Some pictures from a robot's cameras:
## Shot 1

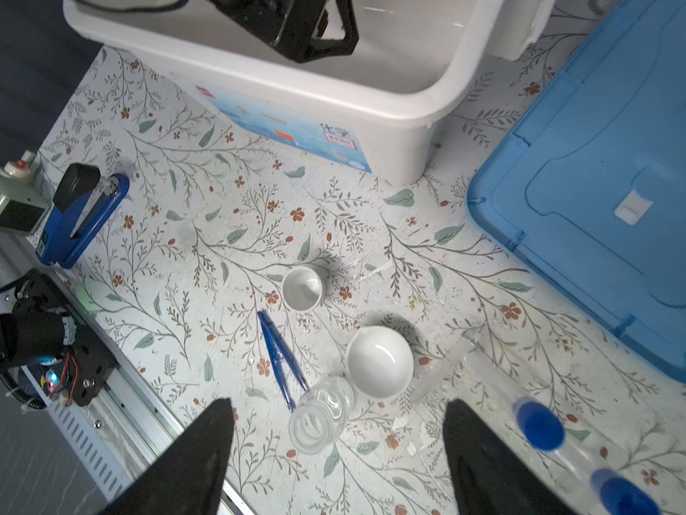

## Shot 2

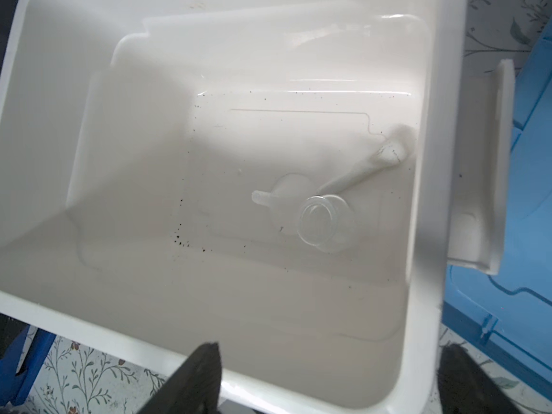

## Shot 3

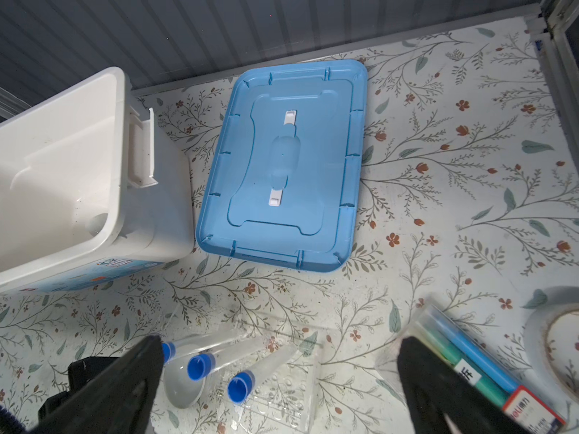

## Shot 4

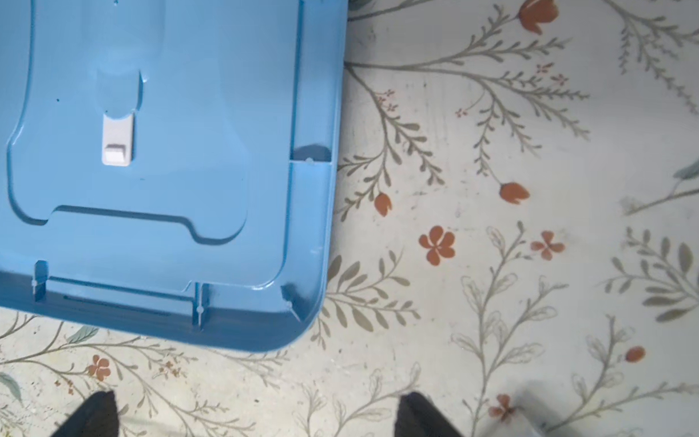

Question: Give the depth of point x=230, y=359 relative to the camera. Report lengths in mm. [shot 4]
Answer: 213

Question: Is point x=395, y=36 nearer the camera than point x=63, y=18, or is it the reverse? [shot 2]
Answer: point x=395, y=36

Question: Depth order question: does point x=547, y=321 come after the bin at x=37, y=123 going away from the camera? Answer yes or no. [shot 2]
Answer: No

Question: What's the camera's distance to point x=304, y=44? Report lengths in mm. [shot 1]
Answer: 183

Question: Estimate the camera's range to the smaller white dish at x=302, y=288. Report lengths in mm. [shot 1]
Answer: 324

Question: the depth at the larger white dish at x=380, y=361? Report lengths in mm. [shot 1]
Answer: 294

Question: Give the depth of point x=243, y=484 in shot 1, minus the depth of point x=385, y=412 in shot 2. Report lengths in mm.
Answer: 188

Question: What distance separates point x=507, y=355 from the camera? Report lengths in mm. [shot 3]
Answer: 270

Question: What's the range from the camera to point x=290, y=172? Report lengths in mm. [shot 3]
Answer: 389

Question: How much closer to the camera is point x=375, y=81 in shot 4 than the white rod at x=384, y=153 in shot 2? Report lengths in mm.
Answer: 89

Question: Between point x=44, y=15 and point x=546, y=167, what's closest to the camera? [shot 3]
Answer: point x=546, y=167

